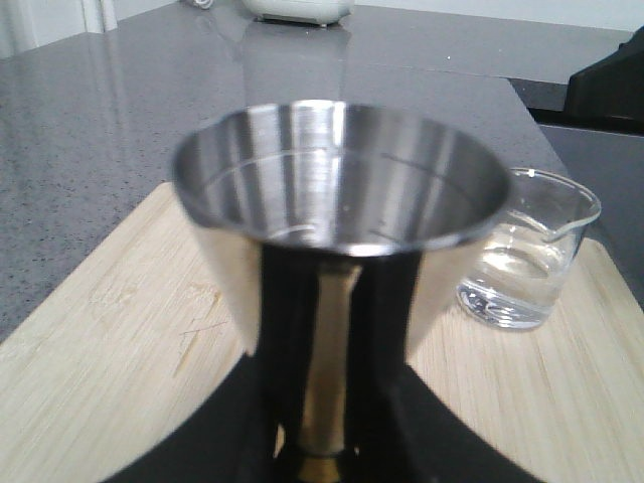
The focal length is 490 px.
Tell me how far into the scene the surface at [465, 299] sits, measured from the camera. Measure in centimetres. 23.8 cm
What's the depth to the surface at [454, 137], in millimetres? 79 mm
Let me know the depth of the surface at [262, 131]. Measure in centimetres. 8.1 cm
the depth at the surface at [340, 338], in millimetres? 61 mm
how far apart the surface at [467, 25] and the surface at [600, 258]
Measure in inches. 35.6 in
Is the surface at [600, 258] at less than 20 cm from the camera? nope
